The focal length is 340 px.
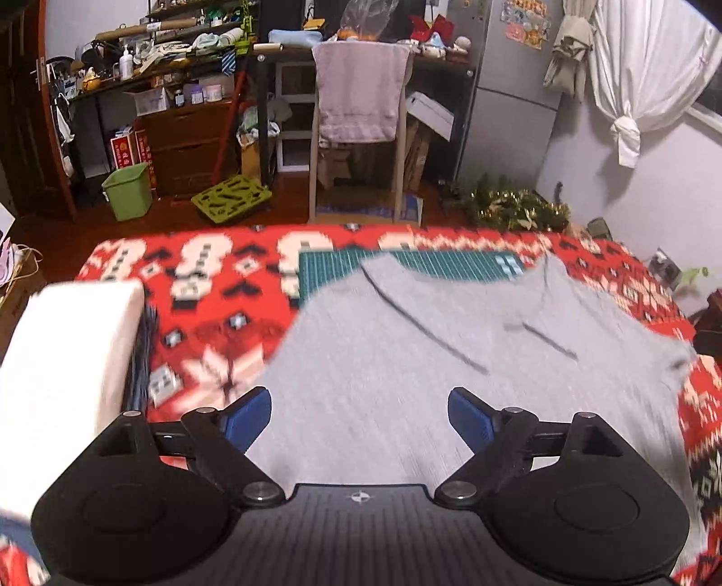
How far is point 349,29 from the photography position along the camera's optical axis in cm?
120.6

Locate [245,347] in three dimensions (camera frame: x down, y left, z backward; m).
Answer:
(0.033, 0.108, -0.298)

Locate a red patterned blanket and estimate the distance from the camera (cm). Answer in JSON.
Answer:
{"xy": [212, 293], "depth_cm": 34.5}

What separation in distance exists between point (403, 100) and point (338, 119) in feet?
0.808

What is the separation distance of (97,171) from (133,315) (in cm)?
234.0

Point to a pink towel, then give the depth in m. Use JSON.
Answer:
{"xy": [357, 99], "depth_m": 0.976}

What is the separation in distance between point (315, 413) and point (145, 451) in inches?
7.49

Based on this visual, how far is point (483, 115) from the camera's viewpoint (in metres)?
1.359

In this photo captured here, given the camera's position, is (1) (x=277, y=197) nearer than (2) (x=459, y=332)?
No

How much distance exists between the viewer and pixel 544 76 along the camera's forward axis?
1.184 meters

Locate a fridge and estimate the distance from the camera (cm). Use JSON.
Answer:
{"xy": [510, 90], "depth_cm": 126.1}

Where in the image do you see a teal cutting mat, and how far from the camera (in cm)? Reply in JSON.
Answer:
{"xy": [433, 266], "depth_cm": 40.9}

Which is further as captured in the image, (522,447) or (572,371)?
(572,371)

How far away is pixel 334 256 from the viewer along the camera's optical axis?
404 millimetres

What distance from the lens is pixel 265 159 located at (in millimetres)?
1448

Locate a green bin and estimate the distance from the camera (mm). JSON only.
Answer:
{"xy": [129, 192], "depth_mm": 1301}

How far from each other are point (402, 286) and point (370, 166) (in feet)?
4.794

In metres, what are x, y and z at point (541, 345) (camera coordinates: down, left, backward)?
(0.035, -0.193, -0.322)

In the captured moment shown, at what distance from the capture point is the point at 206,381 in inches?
10.52

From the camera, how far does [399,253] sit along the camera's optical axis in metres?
0.424

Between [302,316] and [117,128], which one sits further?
[117,128]

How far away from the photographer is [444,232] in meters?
0.475

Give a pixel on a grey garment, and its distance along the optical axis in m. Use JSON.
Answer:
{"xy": [406, 370], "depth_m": 0.289}
